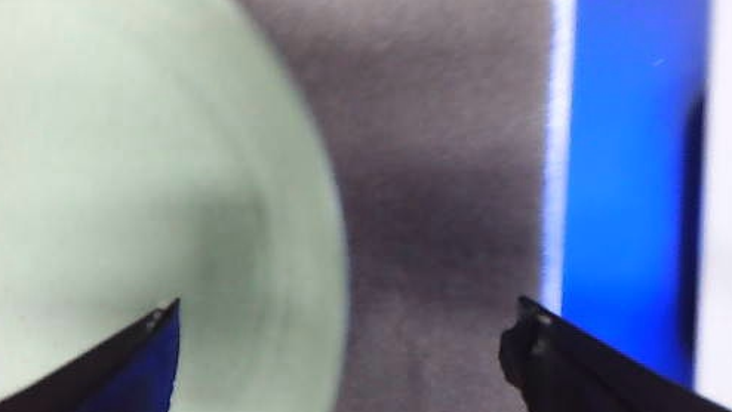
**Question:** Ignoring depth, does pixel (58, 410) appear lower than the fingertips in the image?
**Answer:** Yep

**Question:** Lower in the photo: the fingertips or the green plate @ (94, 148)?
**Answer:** The fingertips

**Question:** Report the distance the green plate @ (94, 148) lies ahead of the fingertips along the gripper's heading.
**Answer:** 8.0 centimeters

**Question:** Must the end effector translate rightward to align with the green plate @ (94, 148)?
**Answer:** Nope

